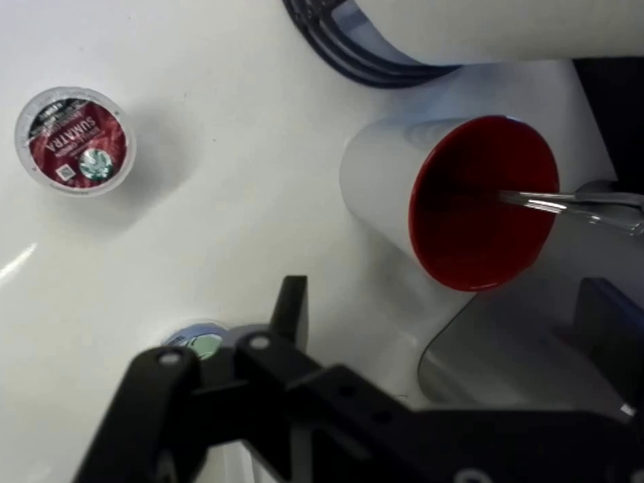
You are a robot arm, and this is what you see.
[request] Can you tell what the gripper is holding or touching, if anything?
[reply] The black gripper doesn't clearly hold anything, though a round-topped item is partly hidden behind it.
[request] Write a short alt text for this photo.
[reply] A robot's view of a cup with a red interior, metal utensils and a Sumatra coffee pod.
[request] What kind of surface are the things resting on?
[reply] They are on a smooth, glossy white surface.
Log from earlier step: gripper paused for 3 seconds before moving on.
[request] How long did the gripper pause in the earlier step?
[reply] 3 seconds
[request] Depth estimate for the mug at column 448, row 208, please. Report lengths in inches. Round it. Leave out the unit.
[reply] 13
